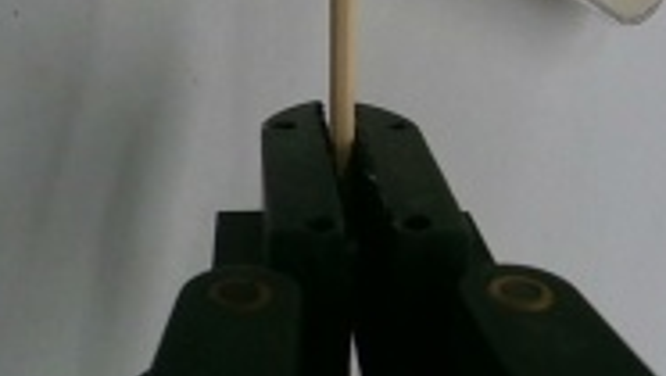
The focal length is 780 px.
camera-nearest of the spot at <442, 259> and the spot at <528, 37> = the spot at <442, 259>
camera range to the spot at <248, 238> = 8.6 cm
camera depth of the spot at <560, 331> = 6.6 cm
the spot at <660, 51> vs the spot at <8, 320> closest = the spot at <8, 320>
